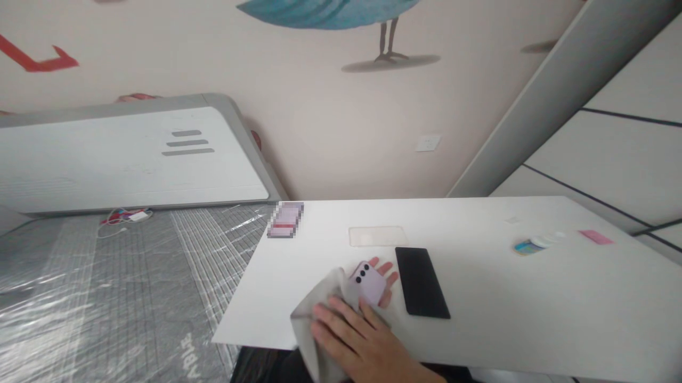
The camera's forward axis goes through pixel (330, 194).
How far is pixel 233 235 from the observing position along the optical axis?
725 millimetres

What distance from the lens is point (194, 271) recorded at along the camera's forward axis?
23.76 inches

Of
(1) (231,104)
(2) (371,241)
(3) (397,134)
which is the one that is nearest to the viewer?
(2) (371,241)

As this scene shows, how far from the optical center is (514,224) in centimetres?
43.6

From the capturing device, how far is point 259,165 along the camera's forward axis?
695mm

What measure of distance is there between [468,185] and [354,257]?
85.3cm

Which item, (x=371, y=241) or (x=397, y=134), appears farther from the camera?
(x=397, y=134)

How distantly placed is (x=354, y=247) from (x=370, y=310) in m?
0.191

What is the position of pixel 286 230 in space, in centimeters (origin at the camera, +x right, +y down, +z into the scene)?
(-13.0, 14.2, 49.6)

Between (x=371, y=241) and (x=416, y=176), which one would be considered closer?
(x=371, y=241)

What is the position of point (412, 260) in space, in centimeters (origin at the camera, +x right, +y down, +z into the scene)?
(18.6, 19.9, 38.3)

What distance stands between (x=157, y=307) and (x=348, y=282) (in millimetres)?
676

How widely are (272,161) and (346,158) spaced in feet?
1.128

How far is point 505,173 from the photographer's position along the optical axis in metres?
0.727

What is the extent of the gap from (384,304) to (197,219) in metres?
0.935

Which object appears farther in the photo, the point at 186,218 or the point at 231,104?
the point at 186,218

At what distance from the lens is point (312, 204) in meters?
0.577

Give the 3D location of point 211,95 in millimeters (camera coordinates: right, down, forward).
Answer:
(-364, -401, 518)

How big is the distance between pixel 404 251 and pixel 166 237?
98.2 centimetres

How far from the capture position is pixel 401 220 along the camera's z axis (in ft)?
1.593

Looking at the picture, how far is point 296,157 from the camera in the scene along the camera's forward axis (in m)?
0.771

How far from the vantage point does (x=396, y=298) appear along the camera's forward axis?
13.20 inches

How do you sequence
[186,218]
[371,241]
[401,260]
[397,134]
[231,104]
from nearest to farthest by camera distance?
[401,260] < [371,241] < [231,104] < [397,134] < [186,218]
